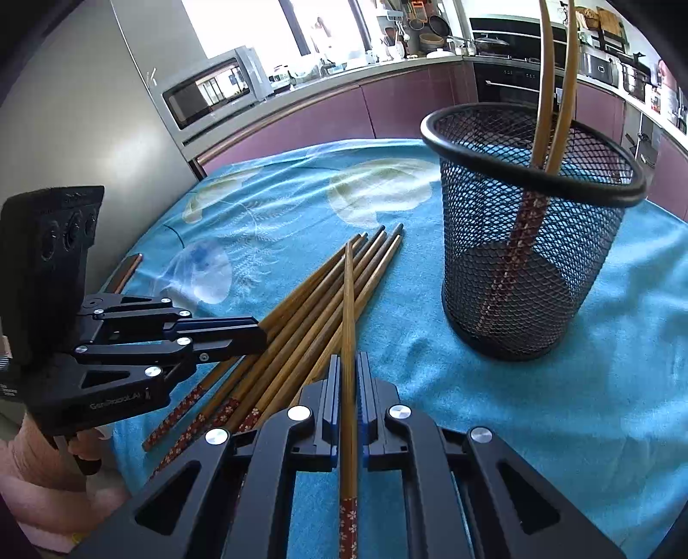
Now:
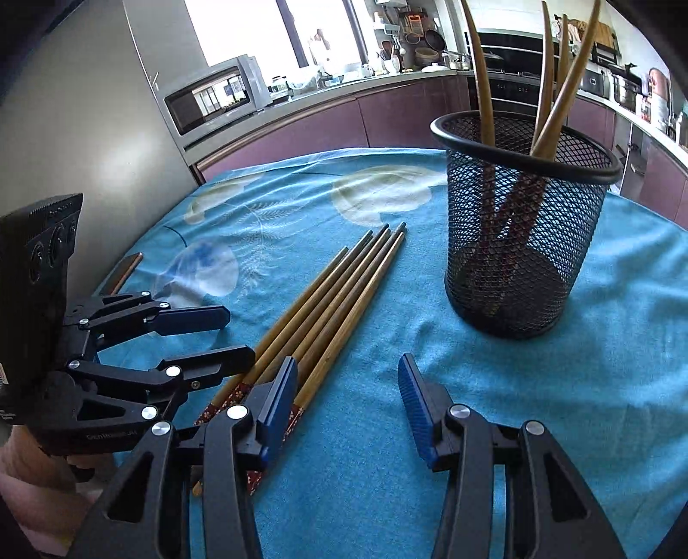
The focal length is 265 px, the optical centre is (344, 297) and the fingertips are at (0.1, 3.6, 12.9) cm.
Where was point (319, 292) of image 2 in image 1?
[309, 302]
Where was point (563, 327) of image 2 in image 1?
[567, 348]
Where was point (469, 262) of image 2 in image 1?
[464, 276]
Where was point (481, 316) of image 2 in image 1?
[477, 336]
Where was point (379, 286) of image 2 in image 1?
[371, 297]
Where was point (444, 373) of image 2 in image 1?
[434, 398]
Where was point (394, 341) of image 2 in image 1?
[384, 359]
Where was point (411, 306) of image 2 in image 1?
[404, 321]
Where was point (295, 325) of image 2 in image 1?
[283, 340]
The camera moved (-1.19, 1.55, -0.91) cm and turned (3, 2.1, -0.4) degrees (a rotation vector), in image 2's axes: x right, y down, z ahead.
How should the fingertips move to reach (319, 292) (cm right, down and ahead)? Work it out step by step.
Same point in image 1: (309, 302)
Lens distortion: small
With the camera's turn undone = (309, 302) rotated by (-3, -2.1, 0.4) degrees = (299, 316)
Shift in y = 316 − 292 = 24 px
Pixels from centre = 316 − 297 = 19 px
Depth = (focal length × move down − pixels from centre × move ahead) ÷ shift = (265 × 1.55 − 19 × (-0.91)) ÷ 24 = (410.75 − (-17.29)) ÷ 24 = 428.04 ÷ 24 = 17.8 cm
Right of the camera = (x − centre x) × depth ÷ focal length = (319 − 344) × 17.8 ÷ 265 = -1.7 cm
Down from the camera = (y − centre y) × depth ÷ focal length = (292 − 297) × 17.8 ÷ 265 = -0.3 cm
Offset = (right, down, depth) − fingertips = (-1.7, -0.3, 17.8) − (0.1, 3.6, 12.9) = (-1.8, -3.9, 4.9) cm
Would the fingertips close on that exact spot? no
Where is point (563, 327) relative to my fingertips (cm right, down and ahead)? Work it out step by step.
Same point in image 1: (567, 348)
Lens distortion: too large to triangulate
Estimated depth ≈ 11.2 cm
Right of the camera ≈ 12.5 cm
Down from the camera ≈ 1.7 cm
Offset = (right, down, depth) − fingertips = (12.5, 1.7, 11.2) − (0.1, 3.6, 12.9) = (12.4, -1.9, -1.7) cm
Would the fingertips close on that exact spot? no
